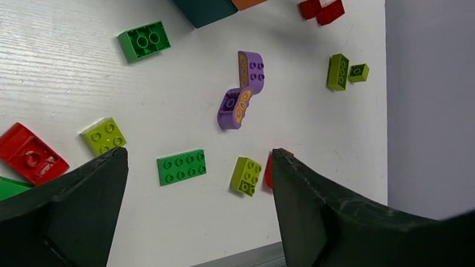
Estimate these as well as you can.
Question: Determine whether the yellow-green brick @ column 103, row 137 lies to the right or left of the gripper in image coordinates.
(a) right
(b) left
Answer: (b) left

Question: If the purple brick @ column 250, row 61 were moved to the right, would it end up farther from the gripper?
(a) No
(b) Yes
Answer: (b) Yes

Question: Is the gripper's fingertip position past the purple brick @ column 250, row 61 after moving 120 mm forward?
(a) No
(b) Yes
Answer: (a) No

